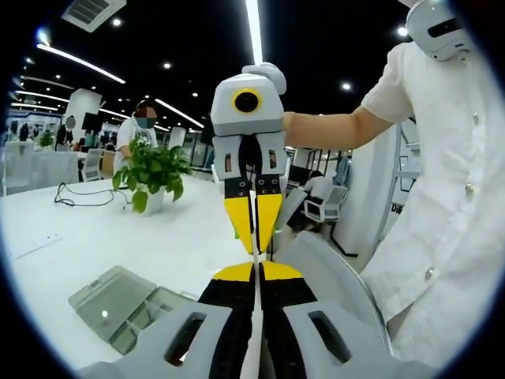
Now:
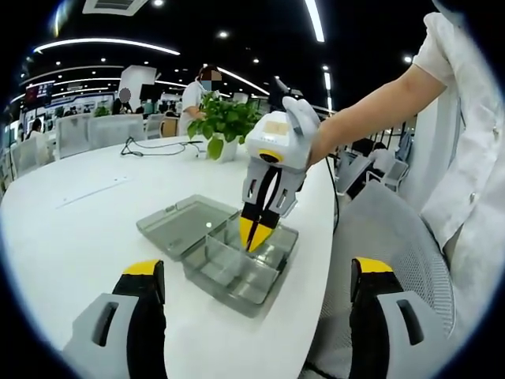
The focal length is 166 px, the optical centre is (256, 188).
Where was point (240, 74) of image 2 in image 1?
[179, 108]
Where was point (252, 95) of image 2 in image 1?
[190, 130]
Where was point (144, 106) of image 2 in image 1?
[85, 138]
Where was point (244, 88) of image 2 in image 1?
[182, 122]
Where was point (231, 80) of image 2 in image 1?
[170, 113]
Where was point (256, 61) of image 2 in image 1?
[195, 94]
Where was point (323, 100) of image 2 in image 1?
hidden
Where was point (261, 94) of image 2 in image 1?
[199, 128]
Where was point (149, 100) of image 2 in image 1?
[91, 131]
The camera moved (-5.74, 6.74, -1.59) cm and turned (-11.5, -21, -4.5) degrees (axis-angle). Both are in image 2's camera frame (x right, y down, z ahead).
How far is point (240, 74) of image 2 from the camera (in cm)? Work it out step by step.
Same point in image 1: (179, 108)
Lens distortion: too large to triangulate
Depth by eye ~ 451.8 cm
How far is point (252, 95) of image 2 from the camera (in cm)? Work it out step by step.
Same point in image 1: (190, 130)
Lens distortion: too large to triangulate
Depth by eye ~ 527.7 cm
